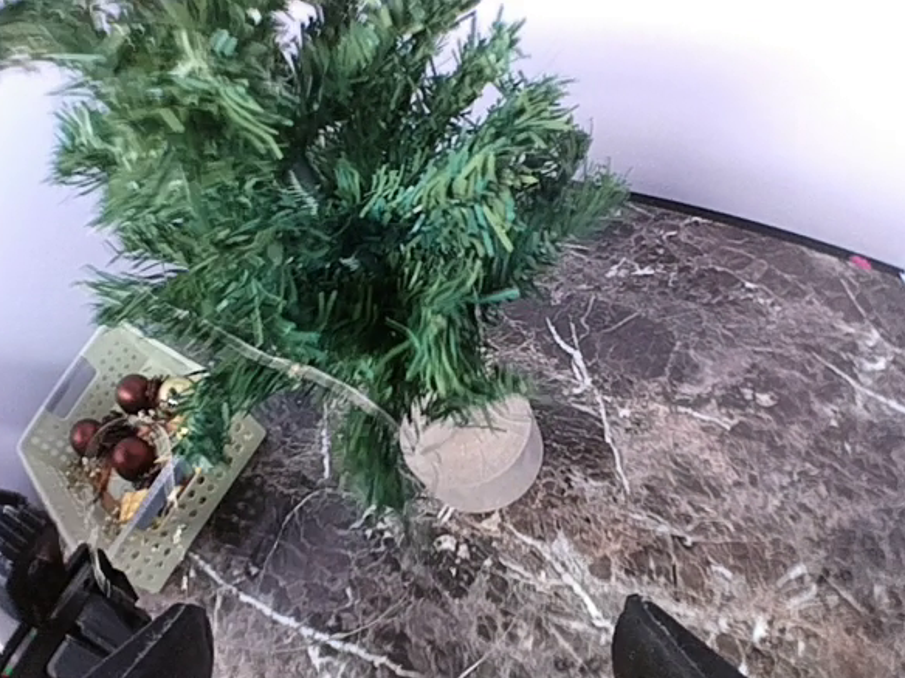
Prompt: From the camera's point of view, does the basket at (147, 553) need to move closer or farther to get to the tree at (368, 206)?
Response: closer

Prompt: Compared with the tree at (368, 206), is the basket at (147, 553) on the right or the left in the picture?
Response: left

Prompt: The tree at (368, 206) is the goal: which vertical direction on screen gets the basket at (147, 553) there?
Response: up

